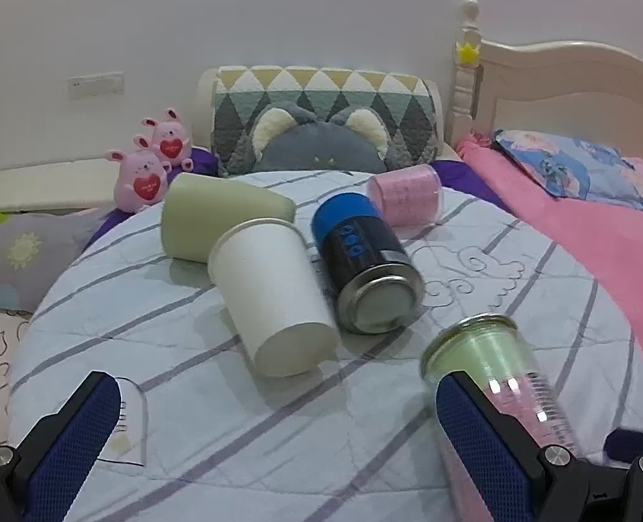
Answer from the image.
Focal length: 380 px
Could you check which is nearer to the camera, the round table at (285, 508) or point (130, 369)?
The round table at (285, 508).
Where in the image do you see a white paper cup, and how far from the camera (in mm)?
(272, 289), 221 millimeters
